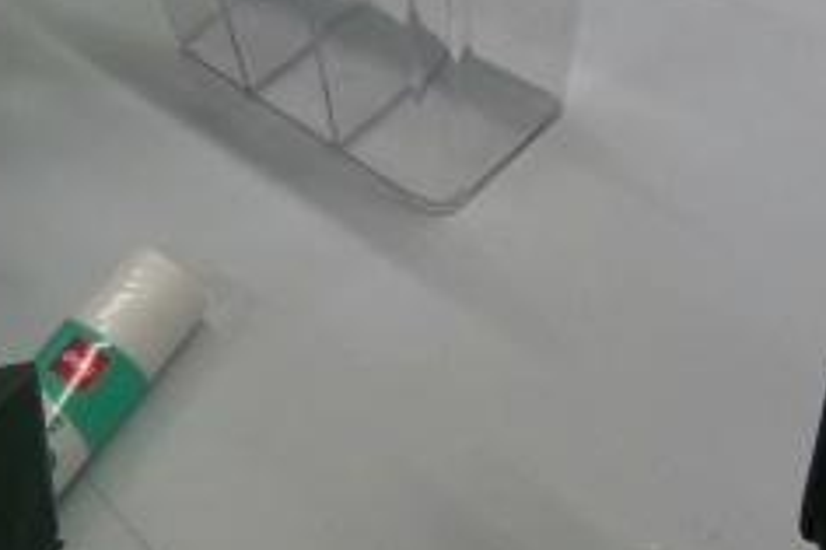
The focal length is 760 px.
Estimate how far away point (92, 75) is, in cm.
26.6
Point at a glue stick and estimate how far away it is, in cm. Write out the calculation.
Pixel: (103, 359)
Edges: (57, 333), (137, 396)
Size in pixels = √((137 − 57)² + (396 − 333)²) = 102 px
Physical size ≈ 2.3 cm
Distance = focal length × physical size ÷ size in pixels = 760 × 2.3 ÷ 102 = 17.1 cm
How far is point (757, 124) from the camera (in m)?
0.22
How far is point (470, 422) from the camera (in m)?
0.18
